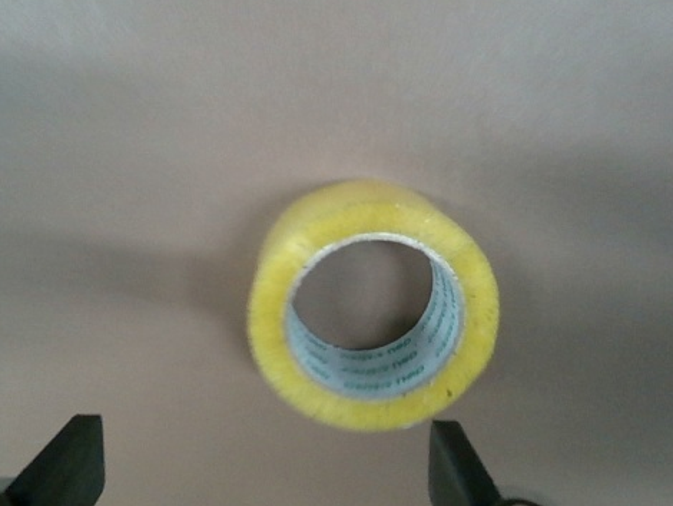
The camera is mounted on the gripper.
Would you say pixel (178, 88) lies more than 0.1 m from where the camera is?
Yes
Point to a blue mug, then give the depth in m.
Blue mug not found
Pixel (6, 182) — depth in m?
0.256 m
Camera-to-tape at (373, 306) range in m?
0.290 m
